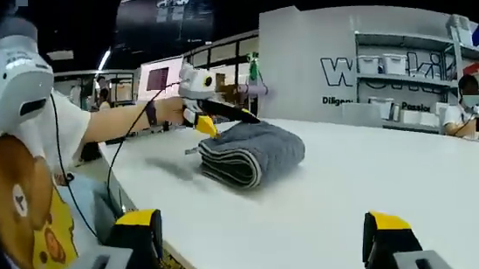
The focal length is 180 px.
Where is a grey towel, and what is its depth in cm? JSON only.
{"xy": [249, 155], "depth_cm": 28.8}
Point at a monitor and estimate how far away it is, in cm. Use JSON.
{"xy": [160, 73], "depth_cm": 82.7}
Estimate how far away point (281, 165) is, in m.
0.328
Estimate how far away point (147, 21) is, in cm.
69.9
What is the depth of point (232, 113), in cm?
43.7
